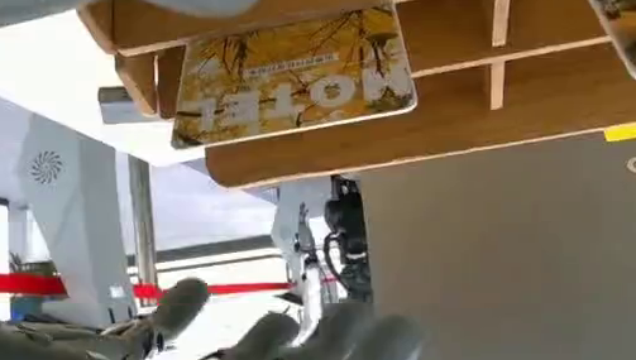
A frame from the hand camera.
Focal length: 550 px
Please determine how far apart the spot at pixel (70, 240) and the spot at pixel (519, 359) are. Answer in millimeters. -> 1339
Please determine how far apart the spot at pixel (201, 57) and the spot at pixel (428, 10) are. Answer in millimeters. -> 69
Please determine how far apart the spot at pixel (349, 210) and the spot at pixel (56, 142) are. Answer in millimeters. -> 1237
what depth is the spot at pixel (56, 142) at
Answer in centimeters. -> 144.1
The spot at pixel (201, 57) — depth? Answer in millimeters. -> 136
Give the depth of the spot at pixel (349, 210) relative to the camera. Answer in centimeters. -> 231.4
